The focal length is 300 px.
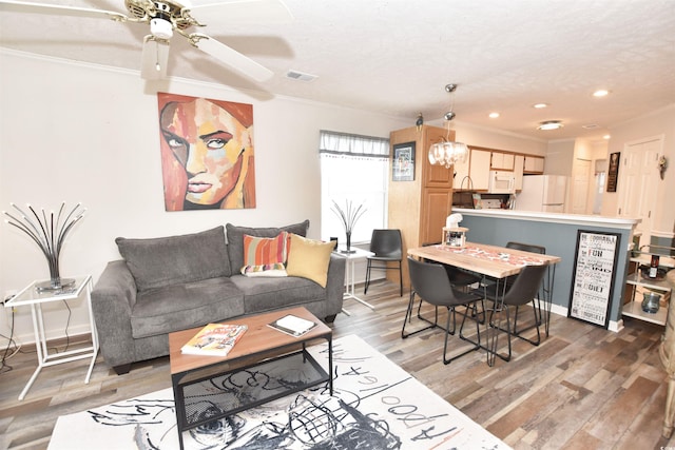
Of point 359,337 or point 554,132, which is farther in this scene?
point 554,132

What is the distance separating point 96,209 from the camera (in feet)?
9.04

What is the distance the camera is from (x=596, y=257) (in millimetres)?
3025

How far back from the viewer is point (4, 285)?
251cm

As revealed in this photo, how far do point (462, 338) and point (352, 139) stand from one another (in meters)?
2.63

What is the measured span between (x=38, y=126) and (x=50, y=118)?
108 mm

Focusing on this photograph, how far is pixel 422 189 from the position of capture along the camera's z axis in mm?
3910

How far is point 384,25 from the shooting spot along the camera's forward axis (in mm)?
1960

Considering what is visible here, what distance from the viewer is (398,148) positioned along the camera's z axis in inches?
165

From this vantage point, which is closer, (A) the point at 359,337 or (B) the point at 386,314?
(A) the point at 359,337

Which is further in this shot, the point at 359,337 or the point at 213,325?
the point at 359,337

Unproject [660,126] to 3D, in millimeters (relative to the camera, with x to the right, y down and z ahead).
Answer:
(4267, -1295, 4012)

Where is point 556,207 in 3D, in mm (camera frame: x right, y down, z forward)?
(4163, -341, 5781)

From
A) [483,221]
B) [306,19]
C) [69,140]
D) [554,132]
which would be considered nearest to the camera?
[306,19]

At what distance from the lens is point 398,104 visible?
12.5 ft

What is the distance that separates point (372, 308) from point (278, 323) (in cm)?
165

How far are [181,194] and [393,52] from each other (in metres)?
2.37

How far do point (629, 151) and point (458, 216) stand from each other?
3.68 metres

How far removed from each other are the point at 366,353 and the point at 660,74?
3.60m

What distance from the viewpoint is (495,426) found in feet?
5.78

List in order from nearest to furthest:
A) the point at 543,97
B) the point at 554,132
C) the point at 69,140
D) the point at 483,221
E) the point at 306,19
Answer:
1. the point at 306,19
2. the point at 69,140
3. the point at 543,97
4. the point at 483,221
5. the point at 554,132

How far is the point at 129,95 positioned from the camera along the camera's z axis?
2.78 meters

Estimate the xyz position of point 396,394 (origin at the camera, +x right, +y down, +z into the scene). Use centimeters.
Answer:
(39, 112, 200)
